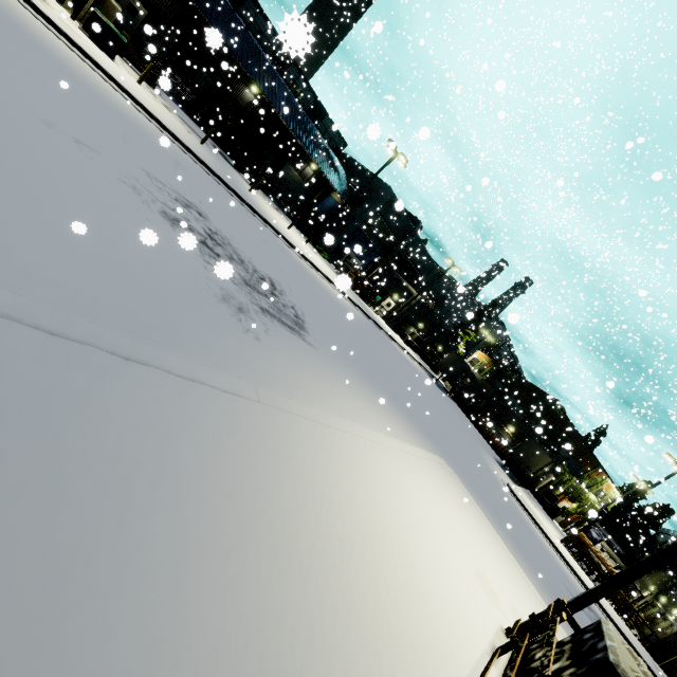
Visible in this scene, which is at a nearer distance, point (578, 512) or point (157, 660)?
point (157, 660)

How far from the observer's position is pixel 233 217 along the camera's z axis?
1430 cm

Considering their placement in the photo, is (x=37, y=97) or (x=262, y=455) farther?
(x=37, y=97)

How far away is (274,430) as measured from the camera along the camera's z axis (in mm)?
4922

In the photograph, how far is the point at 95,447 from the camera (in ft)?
8.82

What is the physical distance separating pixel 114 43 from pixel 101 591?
21.7 m

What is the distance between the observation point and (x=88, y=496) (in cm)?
240

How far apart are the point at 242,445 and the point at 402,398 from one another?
13.2 m

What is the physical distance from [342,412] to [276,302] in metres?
4.23

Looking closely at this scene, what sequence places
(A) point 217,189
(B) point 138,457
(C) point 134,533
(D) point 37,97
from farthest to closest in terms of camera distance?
(A) point 217,189 → (D) point 37,97 → (B) point 138,457 → (C) point 134,533

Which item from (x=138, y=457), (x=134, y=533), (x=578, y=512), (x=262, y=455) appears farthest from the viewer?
(x=578, y=512)

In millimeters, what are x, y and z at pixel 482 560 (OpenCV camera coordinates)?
(3576, 5488, 8383)

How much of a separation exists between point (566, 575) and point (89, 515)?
2485 cm

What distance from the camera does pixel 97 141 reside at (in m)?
8.06

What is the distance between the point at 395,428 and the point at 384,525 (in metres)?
5.97

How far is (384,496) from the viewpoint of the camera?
6375mm

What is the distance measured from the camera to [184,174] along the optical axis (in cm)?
1273

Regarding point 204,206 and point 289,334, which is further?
point 204,206

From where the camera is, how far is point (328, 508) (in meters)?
4.66

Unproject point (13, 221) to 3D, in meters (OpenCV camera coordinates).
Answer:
(-3.91, -1.40, 4.07)

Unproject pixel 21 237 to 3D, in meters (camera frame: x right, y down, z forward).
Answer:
(-3.74, -1.19, 3.99)

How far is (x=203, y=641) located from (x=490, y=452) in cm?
3757

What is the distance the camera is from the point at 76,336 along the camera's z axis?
3236 millimetres
